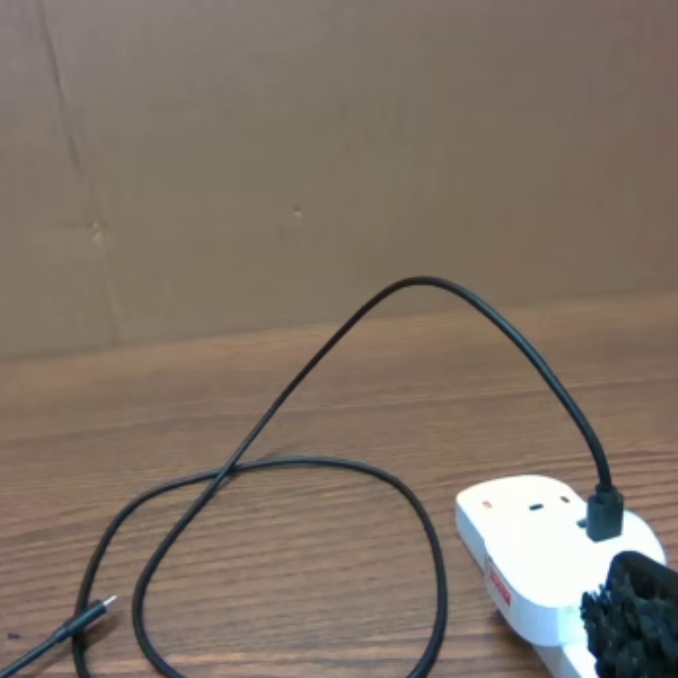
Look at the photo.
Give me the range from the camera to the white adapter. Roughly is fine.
26 centimetres.
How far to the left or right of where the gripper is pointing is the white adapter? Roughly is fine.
Right 10 centimetres.
